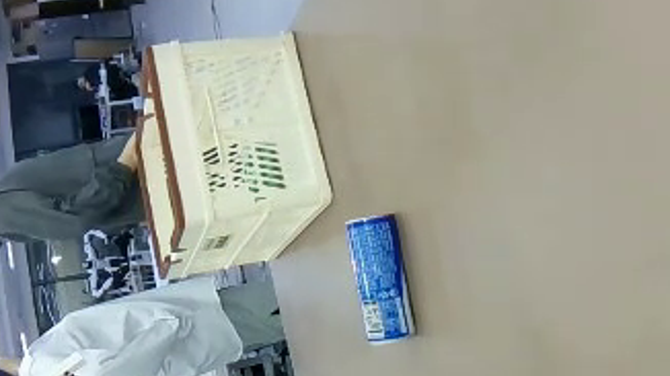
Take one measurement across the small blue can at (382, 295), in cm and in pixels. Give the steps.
Real size ≈ 13.6 cm
Endpoints: (369, 216), (390, 342)
Apparent size = √((390 - 369)² + (342 - 216)²) = 128 px
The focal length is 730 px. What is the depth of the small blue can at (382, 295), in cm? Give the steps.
Distance = focal length × real size / apparent size = 730 × 13.6 / 128 = 77.6 cm
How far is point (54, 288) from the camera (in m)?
5.479
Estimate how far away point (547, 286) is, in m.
0.541
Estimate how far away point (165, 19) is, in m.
5.572
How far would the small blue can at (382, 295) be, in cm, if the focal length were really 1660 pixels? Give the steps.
Distance = focal length × real size / apparent size = 1660 × 13.6 / 128 = 176.4 cm
